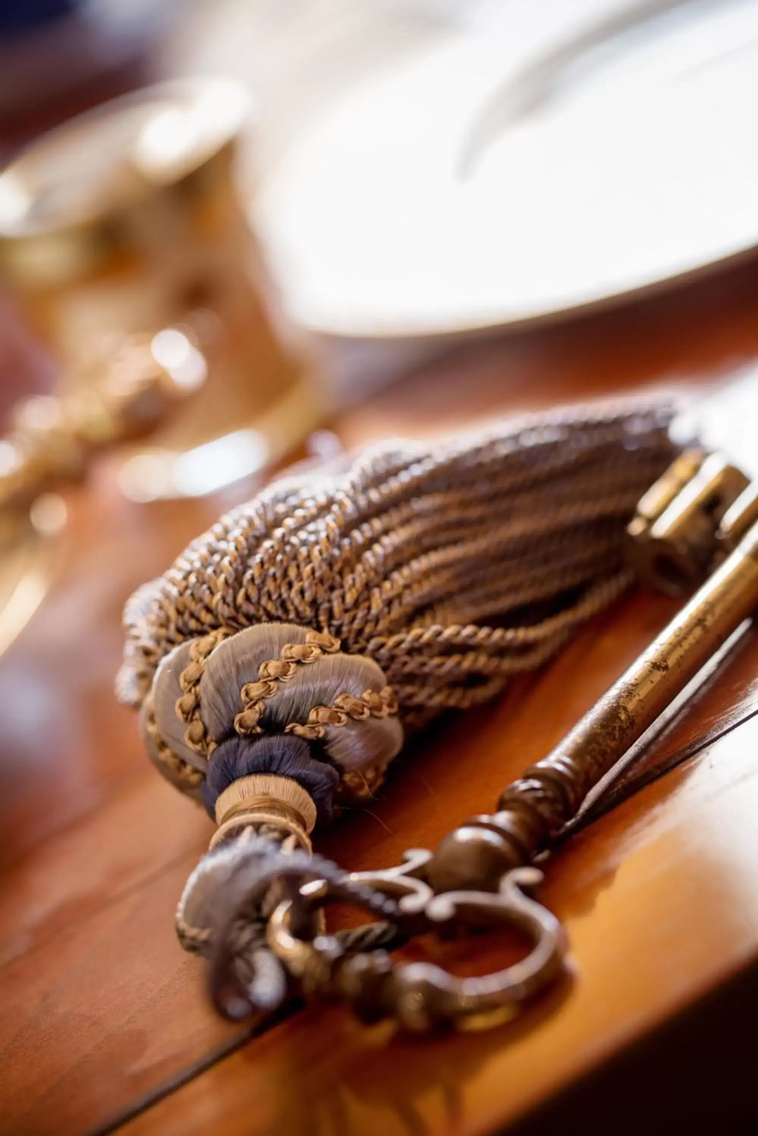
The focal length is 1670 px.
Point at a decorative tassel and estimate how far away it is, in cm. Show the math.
Location: (368, 633)
Edges: (177, 915), (636, 401)
Size in the image = √((636 − 177)² + (915 − 401)²) = 689 px
True size ≈ 11.1 cm
Depth = focal length × true size / size in the image = 1670 × 11.1 / 689 = 26.9 cm
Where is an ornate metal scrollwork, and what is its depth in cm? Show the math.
Location: (423, 980)
Edges: (271, 949), (564, 946)
Size in the image = √((564 − 271)² + (949 − 946)²) = 293 px
True size ≈ 4.0 cm
Depth = focal length × true size / size in the image = 1670 × 4.0 / 293 = 22.8 cm
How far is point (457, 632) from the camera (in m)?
0.271
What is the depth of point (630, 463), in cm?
30.7
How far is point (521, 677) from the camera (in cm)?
28.8
